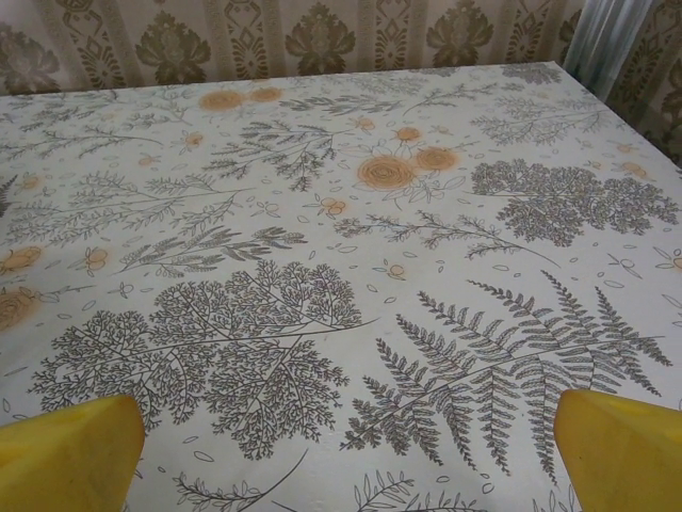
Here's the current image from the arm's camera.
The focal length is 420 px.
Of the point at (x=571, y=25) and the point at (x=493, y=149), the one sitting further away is the point at (x=571, y=25).
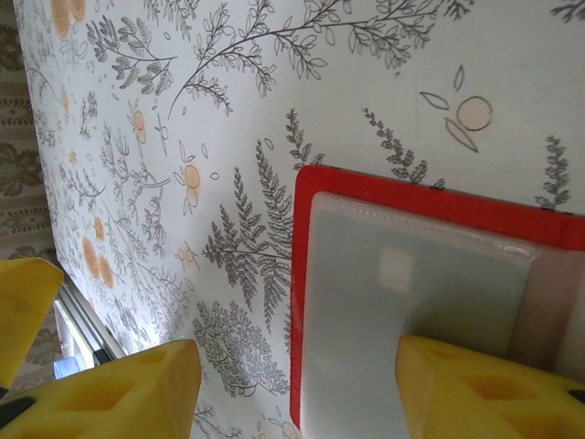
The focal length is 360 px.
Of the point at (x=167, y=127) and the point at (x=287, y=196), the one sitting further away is the point at (x=167, y=127).
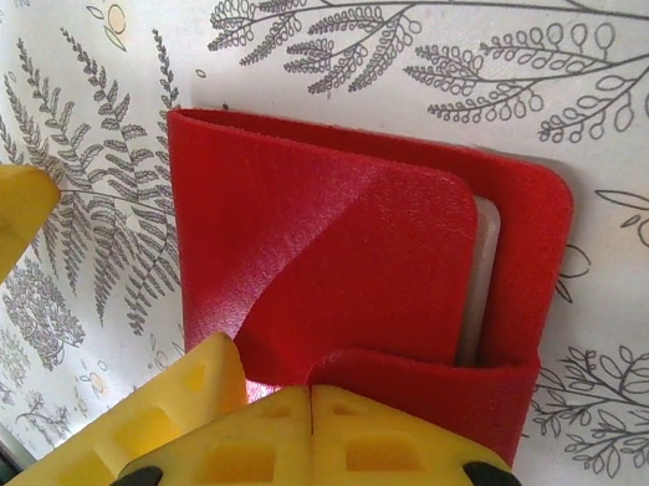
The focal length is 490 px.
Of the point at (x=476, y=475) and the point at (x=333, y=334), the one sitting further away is the point at (x=333, y=334).
